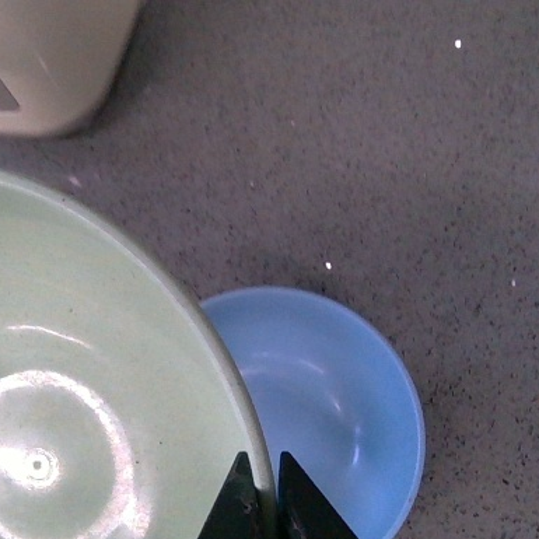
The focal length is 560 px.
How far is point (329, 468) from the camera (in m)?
0.270
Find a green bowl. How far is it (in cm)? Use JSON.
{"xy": [3, 420], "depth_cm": 15.2}
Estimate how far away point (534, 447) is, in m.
0.266
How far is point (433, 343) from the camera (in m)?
0.283
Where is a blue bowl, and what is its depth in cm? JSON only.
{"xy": [331, 388], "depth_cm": 27.2}
